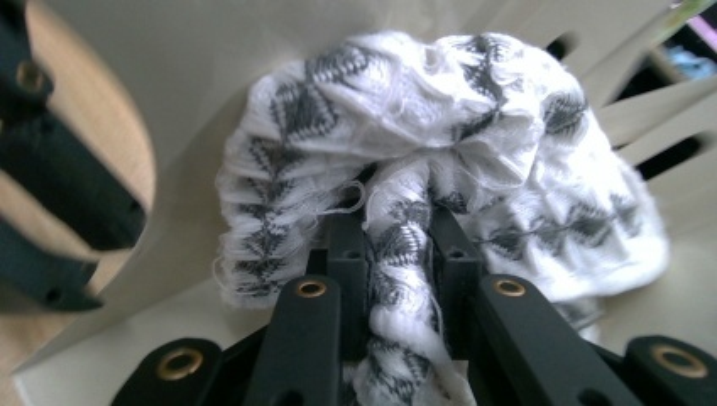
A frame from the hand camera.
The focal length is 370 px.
pixel (555,347) to the cloth @ (440,159) dist (m) = 0.05
the cloth @ (440,159) z-depth (m) = 0.09
pixel (555,347) depth value (m) = 0.06
closer: pixel (519,283) or pixel (574,144) = pixel (519,283)
distance from camera to pixel (555,156) (m) = 0.10
sensor-to-pixel (567,170) distance (m) = 0.10
sensor-to-pixel (481,224) distance (m) = 0.10
pixel (266,193) distance from lens (m) = 0.09
